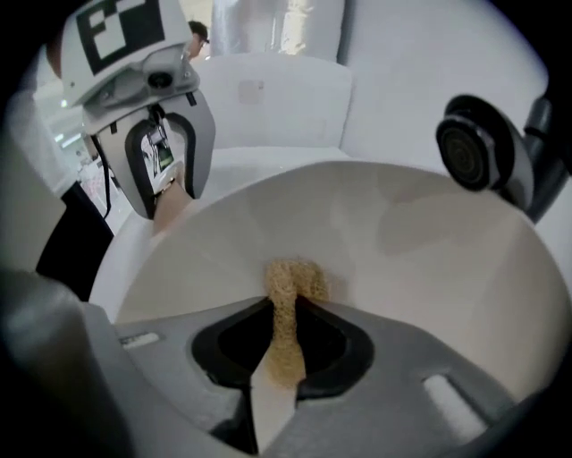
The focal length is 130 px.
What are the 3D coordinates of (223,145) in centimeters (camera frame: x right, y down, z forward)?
(-17.2, -22.4, 31.1)

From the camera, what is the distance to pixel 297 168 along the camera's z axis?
0.074m

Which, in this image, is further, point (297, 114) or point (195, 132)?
point (297, 114)

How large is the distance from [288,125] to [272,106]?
0.214 ft

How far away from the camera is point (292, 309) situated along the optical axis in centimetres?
9.7

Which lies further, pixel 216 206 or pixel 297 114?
pixel 297 114

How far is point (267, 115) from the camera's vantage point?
28.1cm

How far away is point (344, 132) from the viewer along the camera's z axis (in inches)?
12.81

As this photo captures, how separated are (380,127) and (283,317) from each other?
0.359 meters

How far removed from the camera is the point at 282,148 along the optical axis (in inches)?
11.98

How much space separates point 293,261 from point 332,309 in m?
0.050

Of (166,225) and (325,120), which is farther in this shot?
(325,120)

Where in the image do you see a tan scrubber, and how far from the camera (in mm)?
[290,285], 103 mm

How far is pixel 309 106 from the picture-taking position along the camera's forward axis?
274 mm

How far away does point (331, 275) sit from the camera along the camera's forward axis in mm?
111

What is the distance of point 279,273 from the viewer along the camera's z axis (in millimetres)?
107

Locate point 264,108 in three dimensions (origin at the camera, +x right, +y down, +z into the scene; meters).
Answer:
(-0.056, -0.297, 0.268)

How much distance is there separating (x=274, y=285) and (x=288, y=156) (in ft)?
0.874
